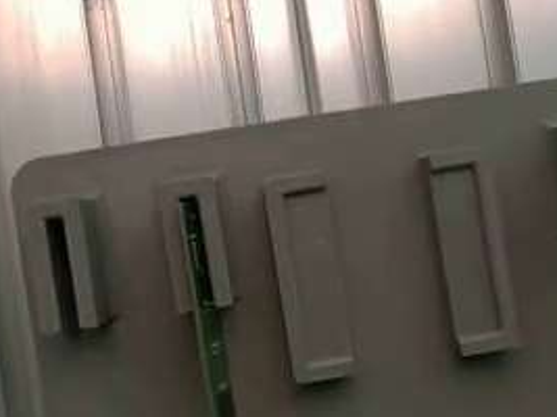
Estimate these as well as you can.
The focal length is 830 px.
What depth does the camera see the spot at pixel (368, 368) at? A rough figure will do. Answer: around 0.24m
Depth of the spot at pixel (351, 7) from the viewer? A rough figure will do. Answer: around 0.26m
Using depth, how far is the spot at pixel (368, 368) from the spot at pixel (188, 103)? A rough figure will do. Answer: around 0.10m
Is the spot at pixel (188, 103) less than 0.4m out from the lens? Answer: yes
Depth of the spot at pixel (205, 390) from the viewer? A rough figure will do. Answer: around 0.24m
